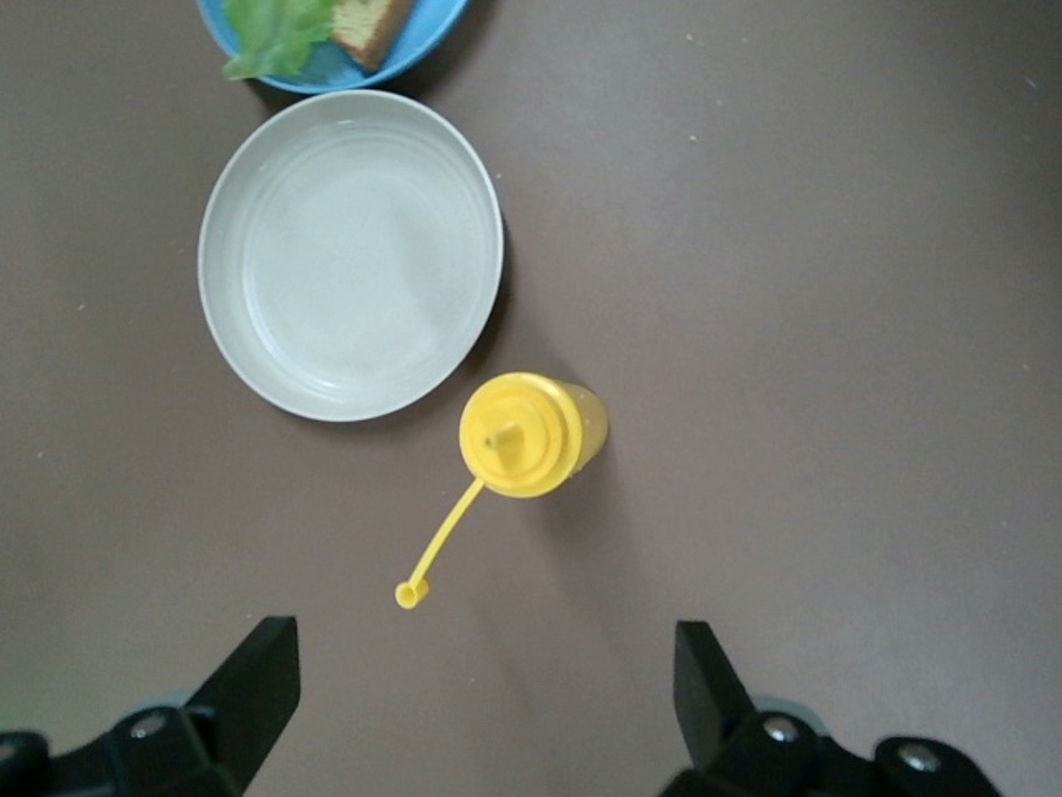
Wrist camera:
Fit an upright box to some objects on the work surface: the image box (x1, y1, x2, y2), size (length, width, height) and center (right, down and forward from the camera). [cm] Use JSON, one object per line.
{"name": "yellow squeeze bottle", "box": [395, 372, 609, 609], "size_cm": [10.6, 4.5, 15.1], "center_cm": [-1.0, 3.4, 30.4]}
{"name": "white plate", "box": [199, 91, 503, 422], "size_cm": [19.2, 19.0, 2.4], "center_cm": [-11.0, -8.5, 39.5]}

